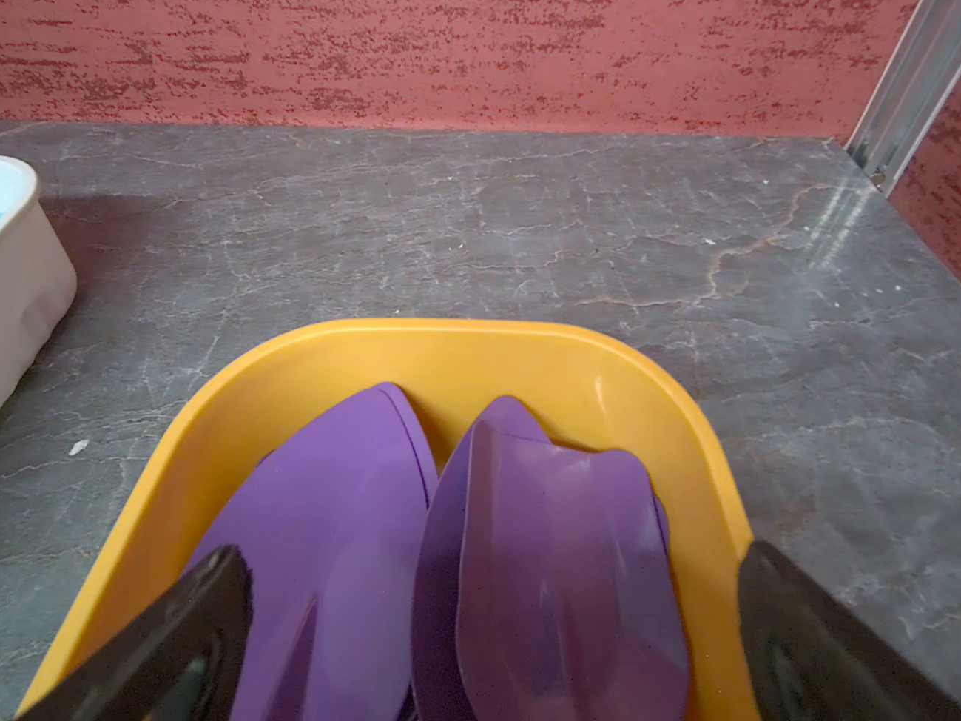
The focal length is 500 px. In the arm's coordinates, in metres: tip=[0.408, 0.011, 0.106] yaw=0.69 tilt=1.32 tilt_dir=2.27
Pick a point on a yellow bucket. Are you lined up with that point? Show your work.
Yellow bucket: at (601, 397)
Spot straight below the gripper: (492, 657)
Gap right in the image ≈ 0.040 m
Gap up in the image ≈ 0.075 m
Image right, in the arm's axes = (cos(yaw), sin(yaw)) = (cos(0.69), sin(0.69)) = (0.771, 0.637)
Image up, in the arm's axes = (-sin(yaw), cos(yaw)) = (-0.637, 0.771)
Move = gap right × image right + gap up × image up = 0.040 × (0.771, 0.637) + 0.075 × (-0.637, 0.771) = (-0.017, 0.083) m
Target = tip + move = (0.408, 0.011) + (-0.017, 0.083) = (0.391, 0.094) m
Distance to move = √((-0.017)² + 0.083²) = 0.085 m
Lined up (within 0.02 m)? 0.085 ≥ 0.02, so no
